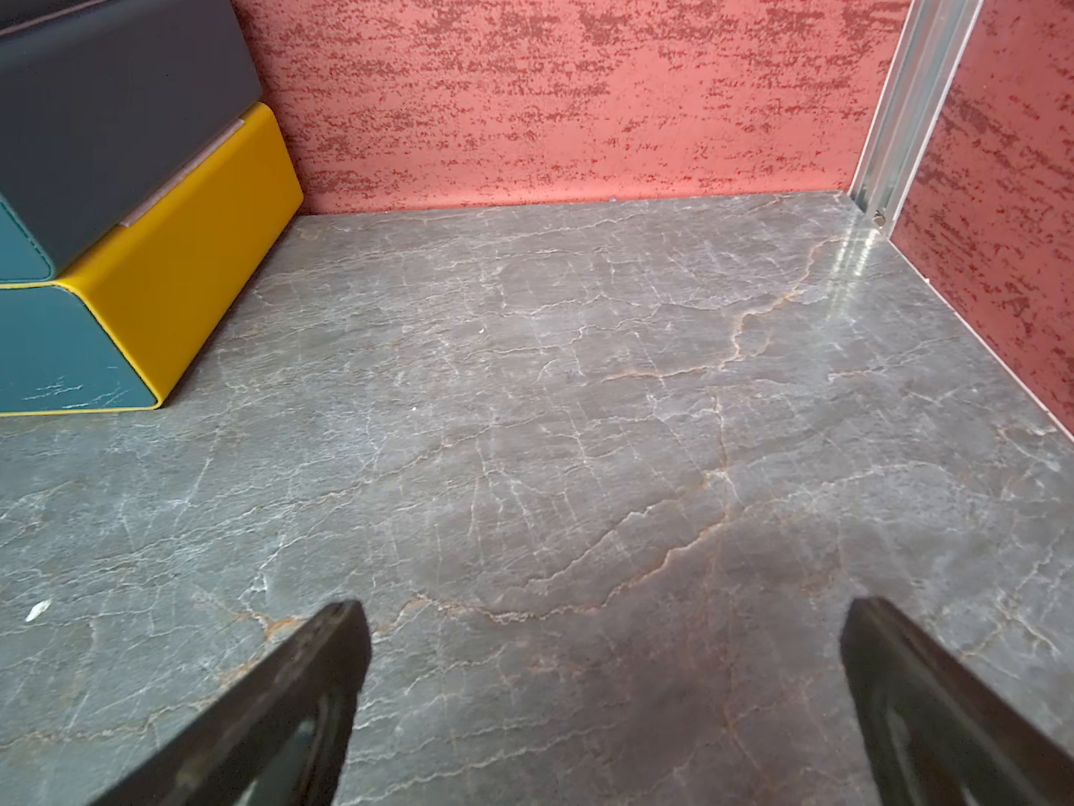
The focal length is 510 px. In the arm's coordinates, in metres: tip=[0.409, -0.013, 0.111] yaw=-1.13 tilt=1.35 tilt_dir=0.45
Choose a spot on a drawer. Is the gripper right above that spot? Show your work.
Drawer: at (36, 131)
Spot straight below the gripper: (605, 783)
Gap right in the image ≈ -0.220 m
Gap up in the image ≈ 0.158 m
Image right, in the arm's axes = (cos(yaw), sin(yaw)) = (cos(-1.13), sin(-1.13)) = (0.427, -0.904)
Image up, in the arm's axes = (-sin(yaw), cos(yaw)) = (0.904, 0.427)
Move = gap right × image right + gap up × image up = -0.220 × (0.427, -0.904) + 0.158 × (0.904, 0.427) = (0.049, 0.266) m
Goal = tip + move = (0.409, -0.013) + (0.049, 0.266) = (0.458, 0.253) m
Length of the move = √(0.049² + 0.266²) = 0.270 m
Lined up (within 0.02 m)? 0.270 ≥ 0.02, so no
